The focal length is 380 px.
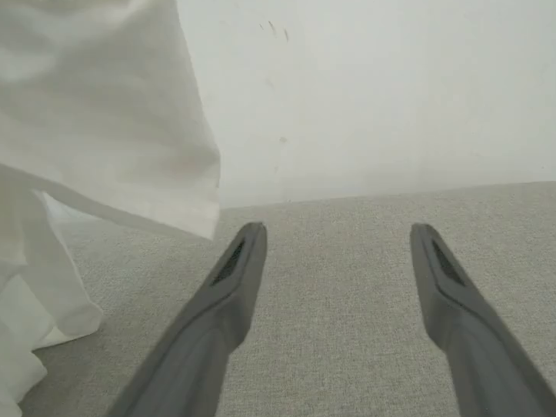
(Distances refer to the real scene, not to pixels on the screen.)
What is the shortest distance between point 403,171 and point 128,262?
0.431 metres

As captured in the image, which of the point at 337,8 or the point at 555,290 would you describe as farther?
the point at 337,8

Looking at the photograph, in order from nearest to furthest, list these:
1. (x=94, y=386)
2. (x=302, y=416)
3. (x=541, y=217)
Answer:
1. (x=302, y=416)
2. (x=94, y=386)
3. (x=541, y=217)

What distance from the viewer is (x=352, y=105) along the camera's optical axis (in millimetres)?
568

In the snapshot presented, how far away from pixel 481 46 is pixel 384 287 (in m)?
0.411

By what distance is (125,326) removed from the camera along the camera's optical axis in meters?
0.325

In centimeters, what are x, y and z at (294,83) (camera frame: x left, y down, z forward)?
(-2.3, -18.5, 55.8)

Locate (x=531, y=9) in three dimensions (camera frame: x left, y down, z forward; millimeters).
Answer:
(-356, -282, 468)

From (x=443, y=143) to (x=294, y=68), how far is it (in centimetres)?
26.9

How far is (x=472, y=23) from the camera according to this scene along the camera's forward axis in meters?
0.488

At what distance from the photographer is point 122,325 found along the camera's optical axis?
32.6 centimetres

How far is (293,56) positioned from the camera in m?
0.537

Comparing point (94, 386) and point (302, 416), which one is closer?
point (302, 416)

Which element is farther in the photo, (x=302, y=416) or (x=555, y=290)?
(x=555, y=290)

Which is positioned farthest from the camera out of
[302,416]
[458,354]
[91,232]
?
[91,232]

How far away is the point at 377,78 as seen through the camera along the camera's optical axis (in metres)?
0.542

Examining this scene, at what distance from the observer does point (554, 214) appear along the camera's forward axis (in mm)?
391

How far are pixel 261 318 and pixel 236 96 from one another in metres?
0.373

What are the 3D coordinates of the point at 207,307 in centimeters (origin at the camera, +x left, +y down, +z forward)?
(1.5, 2.1, 8.4)

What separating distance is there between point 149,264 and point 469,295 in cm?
36.7

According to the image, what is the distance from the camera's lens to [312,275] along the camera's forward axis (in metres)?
0.347

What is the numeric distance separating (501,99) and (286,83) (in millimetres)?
339

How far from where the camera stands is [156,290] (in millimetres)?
359
